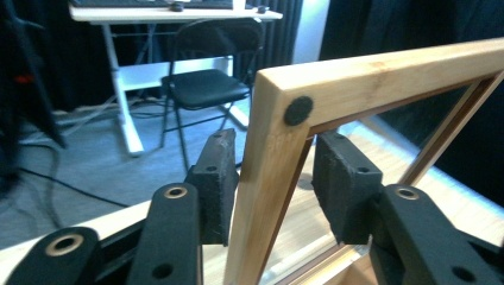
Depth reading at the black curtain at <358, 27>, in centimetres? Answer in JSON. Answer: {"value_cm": 125.8}
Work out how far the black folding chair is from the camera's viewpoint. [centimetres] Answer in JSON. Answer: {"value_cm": 111.4}
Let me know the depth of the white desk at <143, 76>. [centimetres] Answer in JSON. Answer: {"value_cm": 157.9}
